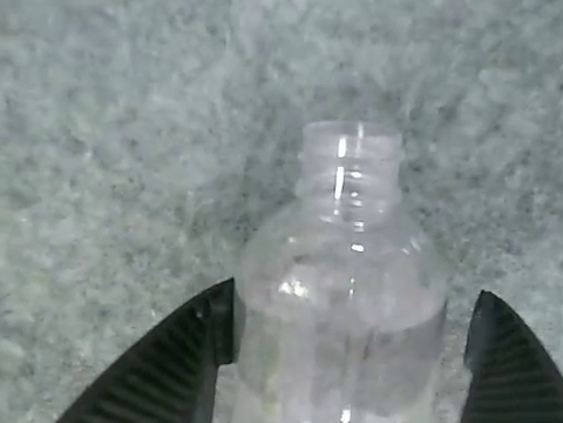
Input: Work out how far the spot at (x=144, y=181) is from the spot at (x=190, y=300). Measure in centimeters. A rough figure will do.
Output: about 3 cm
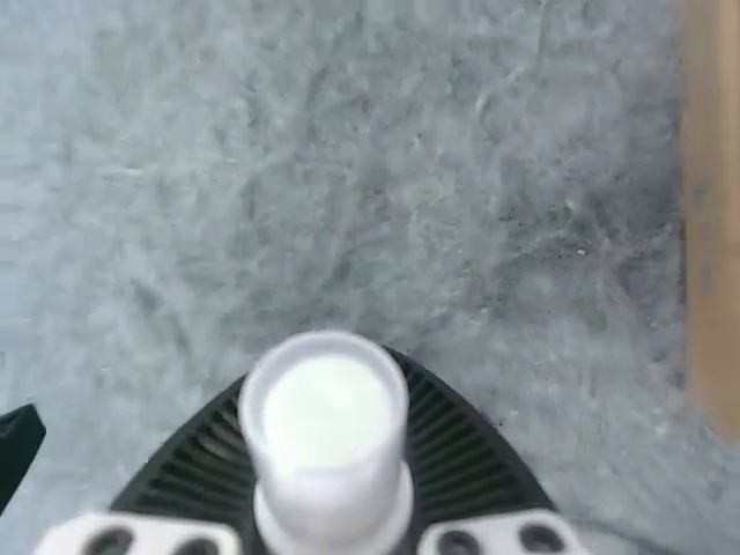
Input: Work out how far the spot at (x=383, y=81) is from the spot at (x=666, y=468). Measure in centimeters. A rough figure will do.
Output: about 16 cm
